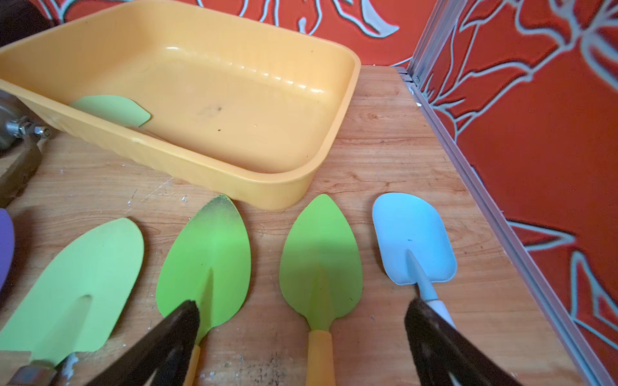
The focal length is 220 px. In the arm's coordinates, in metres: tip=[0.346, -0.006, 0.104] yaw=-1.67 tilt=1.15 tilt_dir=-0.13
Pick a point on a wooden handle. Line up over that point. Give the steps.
Wooden handle: at (320, 366)
Spot straight below the gripper: (295, 339)
Gap right in the picture: about 0.017 m
Gap up in the picture: about -0.015 m
Picture right, in the arm's axes = (cos(yaw), sin(yaw)) = (cos(-1.67), sin(-1.67)) = (-0.099, -0.995)
Picture up, in the arm's axes = (-sin(yaw), cos(yaw)) = (0.995, -0.099)
Move = gap right * picture right + gap up * picture up = 0.017 * (-0.099, -0.995) + (-0.015) * (0.995, -0.099) = (-0.017, -0.015) m
New position = tip + move = (0.346, -0.006) + (-0.017, -0.015) = (0.329, -0.021) m
Distance to move = sqrt((-0.017)^2 + (-0.015)^2) = 0.023 m
Already lined up (within 0.02 m)? 0.023 >= 0.02, so no
